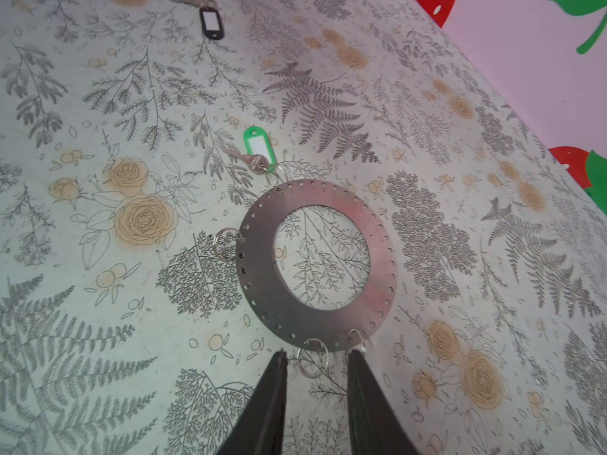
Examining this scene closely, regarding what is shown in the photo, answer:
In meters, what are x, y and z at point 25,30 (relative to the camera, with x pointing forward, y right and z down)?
(0.237, -0.248, -0.165)

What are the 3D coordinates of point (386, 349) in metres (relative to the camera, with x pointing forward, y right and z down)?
(0.197, 0.065, 0.088)

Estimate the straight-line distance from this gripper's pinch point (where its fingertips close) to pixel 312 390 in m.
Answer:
0.097

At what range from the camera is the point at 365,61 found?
34.3 cm

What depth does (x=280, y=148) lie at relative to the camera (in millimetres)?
250

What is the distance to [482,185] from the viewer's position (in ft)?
0.979

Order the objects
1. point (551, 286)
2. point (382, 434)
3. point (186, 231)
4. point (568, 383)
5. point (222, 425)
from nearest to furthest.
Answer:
point (382, 434)
point (222, 425)
point (186, 231)
point (568, 383)
point (551, 286)

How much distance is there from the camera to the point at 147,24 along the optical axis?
275 mm

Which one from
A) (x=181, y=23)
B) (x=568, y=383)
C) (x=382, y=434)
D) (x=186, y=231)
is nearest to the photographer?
(x=382, y=434)

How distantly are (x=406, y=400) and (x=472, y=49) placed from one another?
0.545 metres

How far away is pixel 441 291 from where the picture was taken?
22.8cm

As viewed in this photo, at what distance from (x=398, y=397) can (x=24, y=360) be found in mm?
231

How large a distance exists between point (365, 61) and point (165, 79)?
0.818ft

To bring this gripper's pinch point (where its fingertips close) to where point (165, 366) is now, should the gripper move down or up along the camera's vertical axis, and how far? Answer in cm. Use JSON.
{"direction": "down", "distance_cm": 3.2}

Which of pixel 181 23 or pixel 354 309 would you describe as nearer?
pixel 354 309

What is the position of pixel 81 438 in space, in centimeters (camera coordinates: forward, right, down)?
(14.4, -11.7, 10.5)

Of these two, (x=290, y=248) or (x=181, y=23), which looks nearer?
(x=290, y=248)

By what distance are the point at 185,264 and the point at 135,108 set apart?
145mm

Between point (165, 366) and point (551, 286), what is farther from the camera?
point (551, 286)

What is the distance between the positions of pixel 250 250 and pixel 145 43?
0.236 metres

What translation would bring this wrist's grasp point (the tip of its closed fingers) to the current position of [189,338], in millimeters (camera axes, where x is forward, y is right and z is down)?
(77, -78, 19)

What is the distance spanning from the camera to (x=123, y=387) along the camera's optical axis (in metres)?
0.156

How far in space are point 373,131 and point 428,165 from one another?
0.075 m

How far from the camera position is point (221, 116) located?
0.249 metres

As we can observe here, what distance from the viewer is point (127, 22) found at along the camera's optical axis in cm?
27.0

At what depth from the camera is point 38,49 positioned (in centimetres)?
23.3

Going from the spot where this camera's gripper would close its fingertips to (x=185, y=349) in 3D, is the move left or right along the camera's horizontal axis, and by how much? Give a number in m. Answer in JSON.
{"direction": "left", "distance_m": 0.079}
